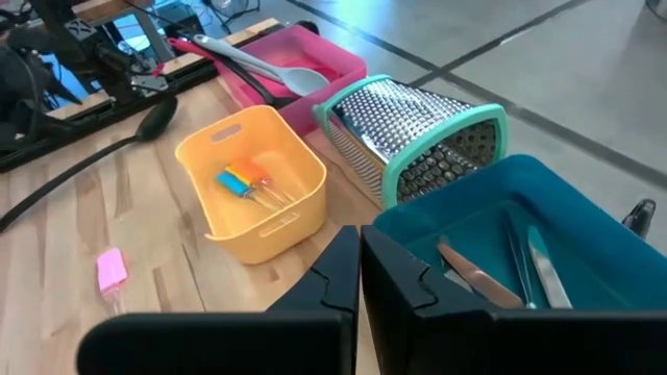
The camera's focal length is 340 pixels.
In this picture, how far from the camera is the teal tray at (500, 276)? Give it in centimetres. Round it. 33 cm
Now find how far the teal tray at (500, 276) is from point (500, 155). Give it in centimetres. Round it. 13 cm
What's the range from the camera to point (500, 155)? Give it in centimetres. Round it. 37 cm
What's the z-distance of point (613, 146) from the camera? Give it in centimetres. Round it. 151 cm
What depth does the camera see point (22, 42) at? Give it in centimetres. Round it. 49 cm
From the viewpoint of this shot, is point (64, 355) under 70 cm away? yes
